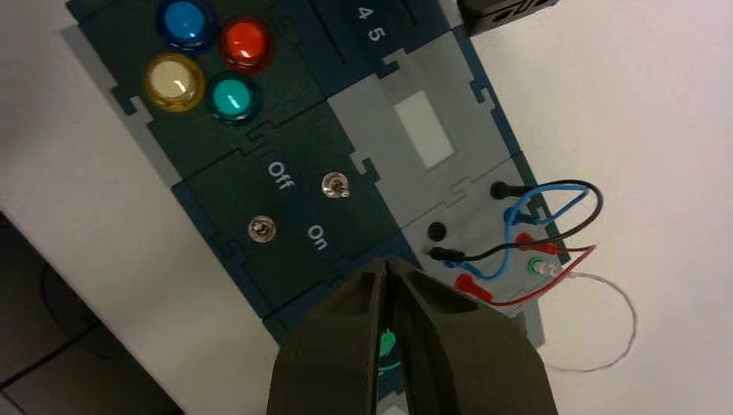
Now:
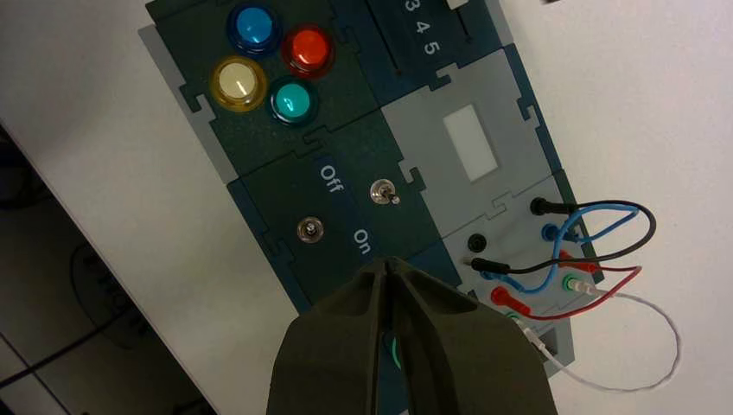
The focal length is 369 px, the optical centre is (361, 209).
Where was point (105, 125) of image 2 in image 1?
[48, 133]
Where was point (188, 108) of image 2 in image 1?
[123, 111]
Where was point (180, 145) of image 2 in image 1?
[130, 149]
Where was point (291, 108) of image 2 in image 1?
[232, 105]
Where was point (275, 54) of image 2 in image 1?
[210, 49]
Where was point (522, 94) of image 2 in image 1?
[475, 77]
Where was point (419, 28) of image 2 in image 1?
[362, 14]
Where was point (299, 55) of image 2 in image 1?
[236, 49]
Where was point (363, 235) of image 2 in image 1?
[318, 231]
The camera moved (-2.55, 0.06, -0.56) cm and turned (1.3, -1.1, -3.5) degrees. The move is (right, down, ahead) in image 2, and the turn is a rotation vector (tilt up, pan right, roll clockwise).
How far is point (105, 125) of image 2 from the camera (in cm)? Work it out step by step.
In image 1: (48, 133)
Lens distortion: small
Corrected for the turn = (48, 133) rotated by (-1.3, 1.1, 3.5) degrees = (66, 124)
Parallax in x = 66 − 105 = -39 px
Pixels from centre = 66 − 361 = -295 px
Depth = (focal length × move right − pixels from centre × move ahead) ÷ parallax = (369 × (-2.55) − (-295) × (-0.56)) ÷ (-39) = (-940.95 − 165.2) ÷ (-39) = -1106.15 ÷ (-39) = 28.4 cm
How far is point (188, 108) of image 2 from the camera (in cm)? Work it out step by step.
In image 1: (123, 111)
Lens distortion: small
Corrected for the turn = (123, 111) rotated by (-1.3, 1.1, 3.5) degrees = (140, 107)
Parallax in x = 140 − 188 = -48 px
Pixels from centre = 140 − 361 = -221 px
Depth = (focal length × move right − pixels from centre × move ahead) ÷ parallax = (369 × (-2.55) − (-221) × (-0.56)) ÷ (-48) = (-940.95 − 123.76) ÷ (-48) = -1064.71 ÷ (-48) = 22.2 cm
